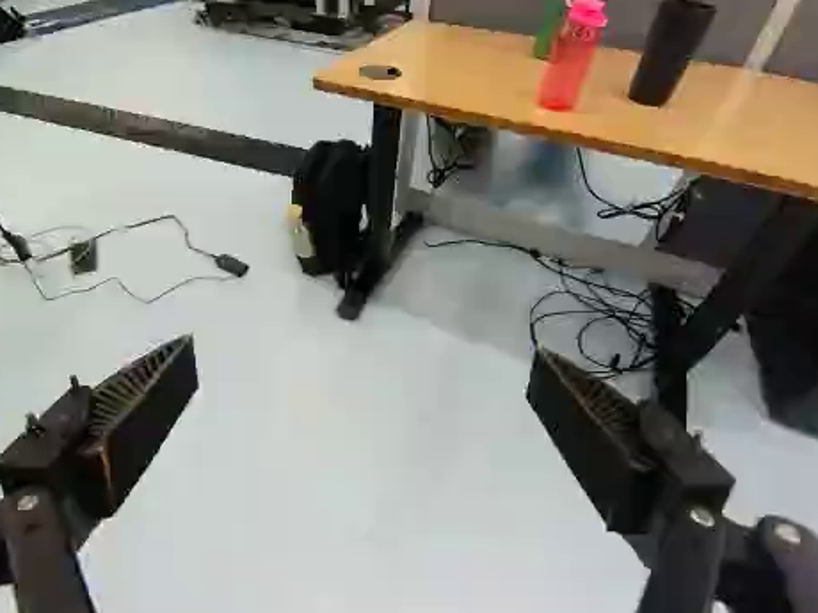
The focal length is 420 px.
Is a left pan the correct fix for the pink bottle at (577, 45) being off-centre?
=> no
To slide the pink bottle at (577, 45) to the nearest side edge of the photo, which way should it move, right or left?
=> right
